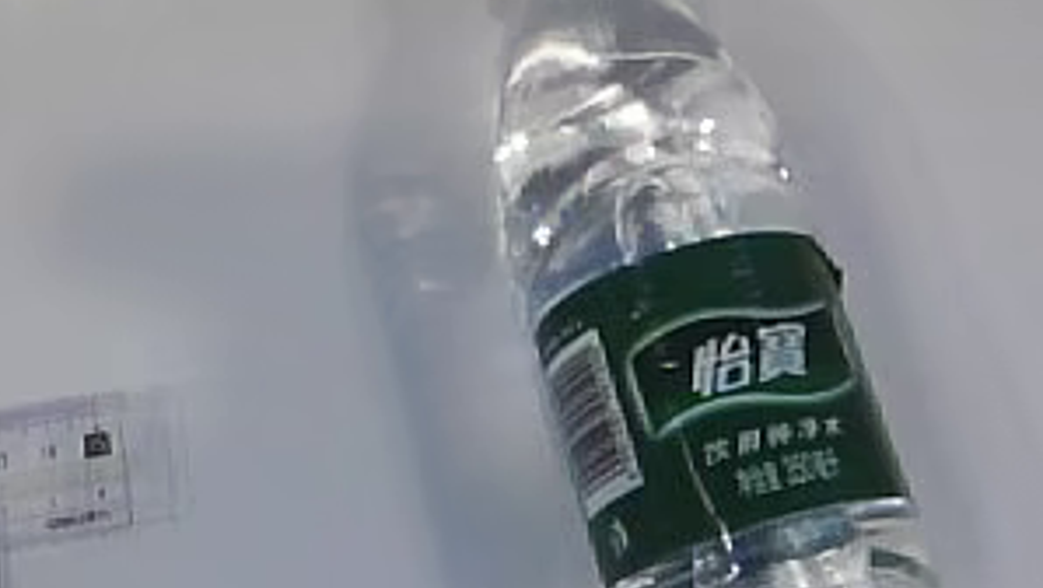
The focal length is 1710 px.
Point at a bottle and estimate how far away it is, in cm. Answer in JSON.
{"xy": [754, 523], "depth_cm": 29.6}
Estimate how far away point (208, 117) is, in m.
0.386
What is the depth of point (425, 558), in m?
0.357
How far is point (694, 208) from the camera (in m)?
0.316
